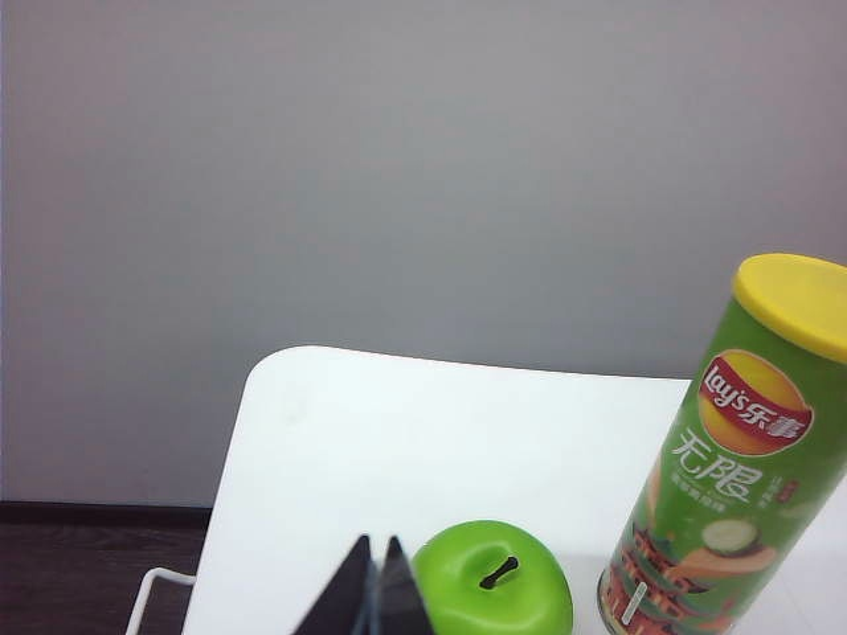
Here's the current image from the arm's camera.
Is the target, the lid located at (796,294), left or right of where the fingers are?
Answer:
Right
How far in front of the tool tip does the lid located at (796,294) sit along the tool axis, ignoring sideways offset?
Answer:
13.8 cm
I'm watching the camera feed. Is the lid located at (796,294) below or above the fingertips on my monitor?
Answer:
Above
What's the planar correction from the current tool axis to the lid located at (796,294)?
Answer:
Right: 14.3 cm, down: 2.2 cm
